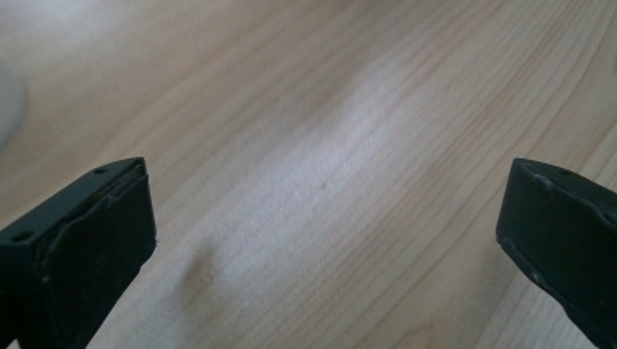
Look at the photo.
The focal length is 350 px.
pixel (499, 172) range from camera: 5.1 inches
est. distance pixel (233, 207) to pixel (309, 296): 1.6 inches
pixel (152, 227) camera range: 3.6 inches
